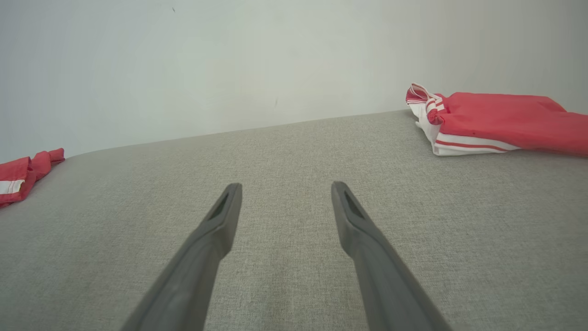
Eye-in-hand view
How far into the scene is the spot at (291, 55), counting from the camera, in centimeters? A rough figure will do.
around 53 centimeters
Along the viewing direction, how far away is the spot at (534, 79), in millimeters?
around 497 millimeters
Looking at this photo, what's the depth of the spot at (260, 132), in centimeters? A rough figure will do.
around 43 centimeters
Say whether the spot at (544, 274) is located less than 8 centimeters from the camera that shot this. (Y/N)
N
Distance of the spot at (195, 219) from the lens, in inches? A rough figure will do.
around 9 inches
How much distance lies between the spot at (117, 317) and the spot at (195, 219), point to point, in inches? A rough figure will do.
around 4 inches
